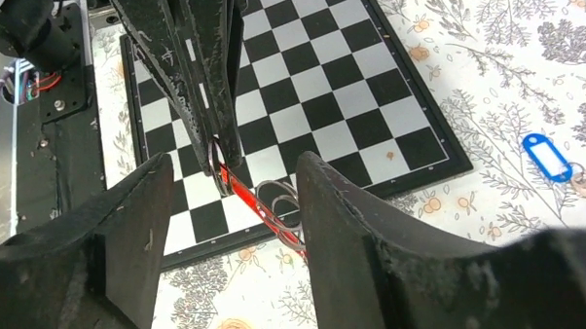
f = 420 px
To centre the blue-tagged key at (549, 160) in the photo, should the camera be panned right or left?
right
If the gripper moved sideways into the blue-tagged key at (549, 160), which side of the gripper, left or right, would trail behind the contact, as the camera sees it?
left
